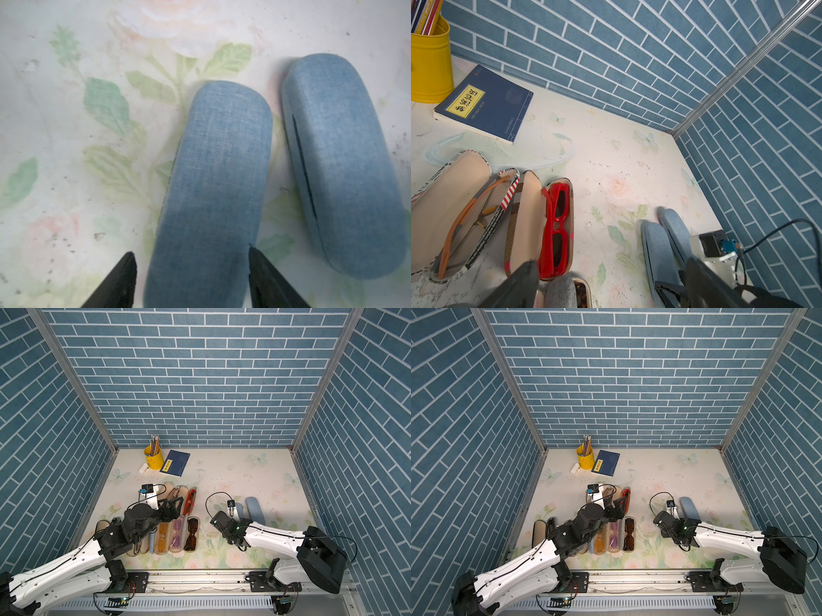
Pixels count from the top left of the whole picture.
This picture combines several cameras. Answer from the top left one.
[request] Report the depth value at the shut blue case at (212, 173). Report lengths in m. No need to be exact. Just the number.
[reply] 0.11
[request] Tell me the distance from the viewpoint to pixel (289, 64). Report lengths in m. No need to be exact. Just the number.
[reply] 0.18
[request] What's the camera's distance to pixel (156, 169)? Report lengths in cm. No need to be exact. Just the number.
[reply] 14
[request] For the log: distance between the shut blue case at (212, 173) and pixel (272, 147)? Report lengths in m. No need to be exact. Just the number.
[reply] 0.08
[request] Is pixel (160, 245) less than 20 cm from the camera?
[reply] Yes
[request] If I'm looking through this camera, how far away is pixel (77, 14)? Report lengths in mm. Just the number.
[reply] 147
